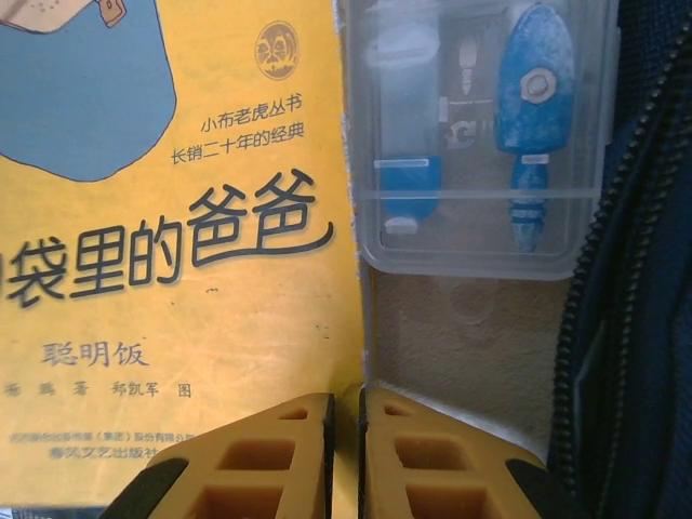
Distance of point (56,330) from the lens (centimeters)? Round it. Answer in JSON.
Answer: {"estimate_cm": 12}
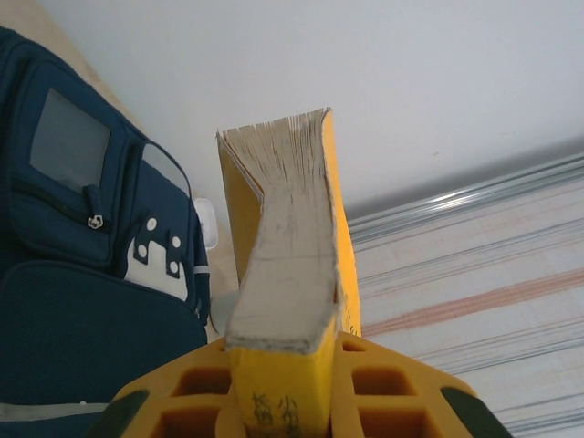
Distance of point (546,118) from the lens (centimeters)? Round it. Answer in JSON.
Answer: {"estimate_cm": 76}
